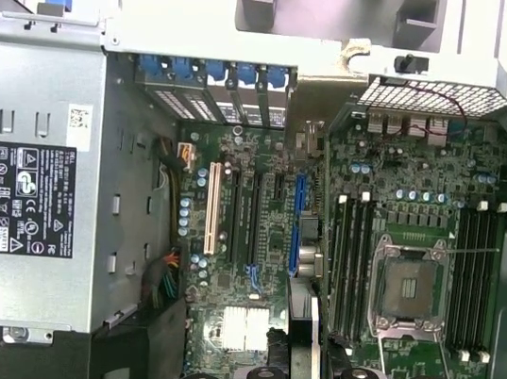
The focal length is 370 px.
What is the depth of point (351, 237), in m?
0.363
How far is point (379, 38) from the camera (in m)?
0.371
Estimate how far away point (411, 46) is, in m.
0.370
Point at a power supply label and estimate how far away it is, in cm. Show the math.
Location: (30, 199)
Endpoints: (28, 254), (32, 144)
Size in pixels = sqrt((32 - 28)**2 + (254 - 144)**2) = 110 px
Actual size ~ 6.3 cm
Distance from the camera = focal length * actual size / size in pixels = 370 * 6.3 / 110 = 21.2 cm
